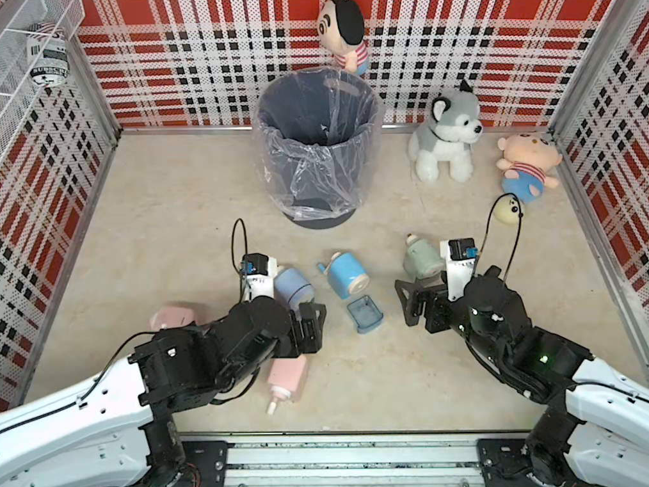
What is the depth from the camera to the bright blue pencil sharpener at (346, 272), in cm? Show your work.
Actual size: about 8.9 cm
Opposite edges: (333, 253), (360, 292)
Apparent size = sqrt((360 - 333)^2 + (292 - 253)^2) = 47 px
Focal length: about 470 px
Distance = focal length * actual size / apparent size = 470 * 8.9 / 47 = 89.0 cm
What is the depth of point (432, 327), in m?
0.715
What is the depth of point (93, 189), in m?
1.181
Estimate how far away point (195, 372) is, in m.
0.514
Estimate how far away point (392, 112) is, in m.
1.284
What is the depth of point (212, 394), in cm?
52.8
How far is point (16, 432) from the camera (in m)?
0.444
